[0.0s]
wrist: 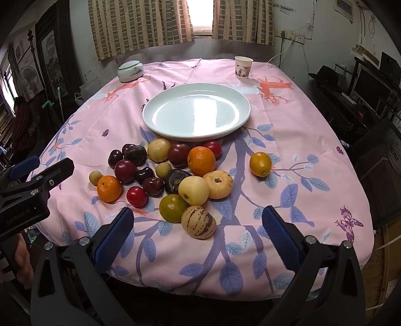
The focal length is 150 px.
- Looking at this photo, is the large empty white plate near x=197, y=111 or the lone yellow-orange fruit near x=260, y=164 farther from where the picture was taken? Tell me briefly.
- The large empty white plate sits farther back.
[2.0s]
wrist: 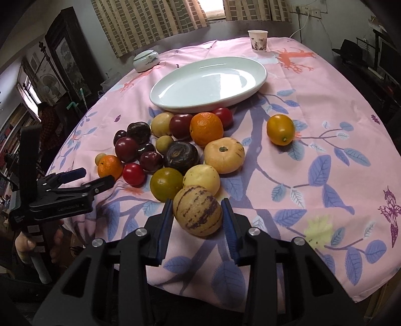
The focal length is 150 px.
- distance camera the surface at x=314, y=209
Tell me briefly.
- The camera is 10.5 cm from the surface at x=314, y=209.
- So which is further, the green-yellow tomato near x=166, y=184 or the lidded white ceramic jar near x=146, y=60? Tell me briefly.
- The lidded white ceramic jar is deeper.
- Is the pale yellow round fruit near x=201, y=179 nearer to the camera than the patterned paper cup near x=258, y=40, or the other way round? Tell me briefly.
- The pale yellow round fruit sits closer.
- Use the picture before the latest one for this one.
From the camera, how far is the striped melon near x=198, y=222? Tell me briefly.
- It's 15.6 cm away.
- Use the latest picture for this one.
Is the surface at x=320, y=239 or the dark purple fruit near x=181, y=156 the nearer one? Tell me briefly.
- The surface at x=320, y=239 is nearer.
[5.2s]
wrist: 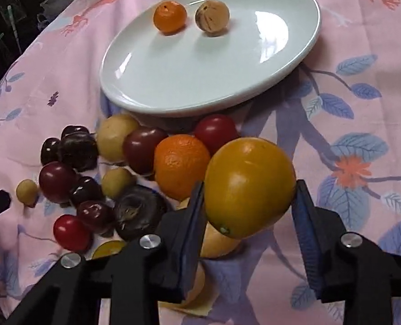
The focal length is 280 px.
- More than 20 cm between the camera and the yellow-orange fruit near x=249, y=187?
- No
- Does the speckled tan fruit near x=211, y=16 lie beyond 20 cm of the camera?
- Yes
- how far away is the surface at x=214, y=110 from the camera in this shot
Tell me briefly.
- Roughly 21.8 cm.
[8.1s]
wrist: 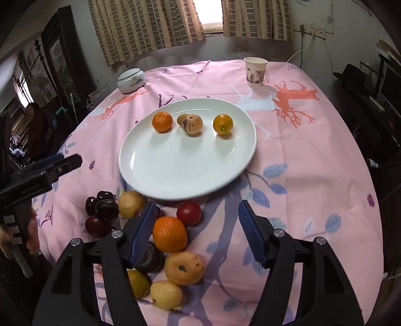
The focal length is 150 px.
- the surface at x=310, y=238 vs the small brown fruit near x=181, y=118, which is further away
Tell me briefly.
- That would be the small brown fruit near x=181, y=118.
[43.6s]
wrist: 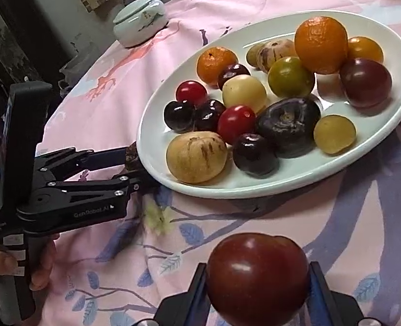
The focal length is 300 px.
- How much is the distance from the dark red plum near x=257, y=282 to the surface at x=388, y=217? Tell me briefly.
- It's about 10.7 cm.
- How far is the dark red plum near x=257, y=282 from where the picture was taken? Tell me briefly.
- 9.1 cm.
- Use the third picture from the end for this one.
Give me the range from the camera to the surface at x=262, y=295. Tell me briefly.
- Close to 15.4 cm.
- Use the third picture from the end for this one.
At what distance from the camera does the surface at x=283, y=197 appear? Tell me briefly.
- Estimated at 10.1 cm.
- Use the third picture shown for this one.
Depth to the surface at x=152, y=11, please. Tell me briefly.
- 34.9 cm.
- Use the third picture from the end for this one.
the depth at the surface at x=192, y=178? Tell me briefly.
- Around 18.1 cm.
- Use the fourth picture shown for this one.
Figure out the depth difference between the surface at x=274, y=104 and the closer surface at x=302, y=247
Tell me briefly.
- by 25.8 cm
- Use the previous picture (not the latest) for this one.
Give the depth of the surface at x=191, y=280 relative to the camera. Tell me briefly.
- Maybe 13.2 cm.
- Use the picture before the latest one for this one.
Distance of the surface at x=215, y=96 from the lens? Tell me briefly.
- The depth is 39.7 cm.
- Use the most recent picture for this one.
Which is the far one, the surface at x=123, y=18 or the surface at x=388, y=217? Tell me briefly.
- The surface at x=123, y=18 is further away.
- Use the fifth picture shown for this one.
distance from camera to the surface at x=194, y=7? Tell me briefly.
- Close to 62.8 cm.
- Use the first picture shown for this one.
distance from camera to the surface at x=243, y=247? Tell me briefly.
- Approximately 15.4 cm.
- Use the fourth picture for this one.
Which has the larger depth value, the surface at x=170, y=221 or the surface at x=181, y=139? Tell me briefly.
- My answer is the surface at x=181, y=139.
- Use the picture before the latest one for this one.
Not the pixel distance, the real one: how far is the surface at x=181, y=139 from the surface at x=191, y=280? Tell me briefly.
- I'd say 24.4 cm.
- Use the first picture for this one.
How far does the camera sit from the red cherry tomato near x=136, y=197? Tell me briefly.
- Around 21.0 cm.
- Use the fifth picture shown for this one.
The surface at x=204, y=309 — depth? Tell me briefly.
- Around 9.9 cm.
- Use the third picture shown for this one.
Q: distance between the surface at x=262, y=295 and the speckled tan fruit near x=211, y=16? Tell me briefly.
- Estimated: 27.9 cm.
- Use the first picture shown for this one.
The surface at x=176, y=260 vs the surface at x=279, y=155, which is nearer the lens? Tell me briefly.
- The surface at x=176, y=260 sits closer.
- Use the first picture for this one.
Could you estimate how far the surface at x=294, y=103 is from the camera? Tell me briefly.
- 37.6 cm.
